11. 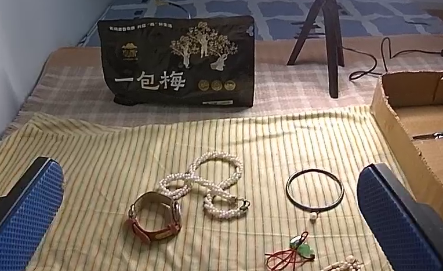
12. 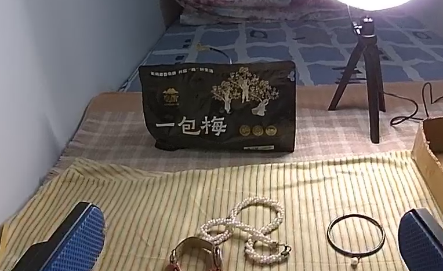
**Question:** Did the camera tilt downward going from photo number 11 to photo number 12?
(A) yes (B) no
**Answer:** B

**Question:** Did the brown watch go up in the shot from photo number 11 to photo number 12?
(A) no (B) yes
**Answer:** A

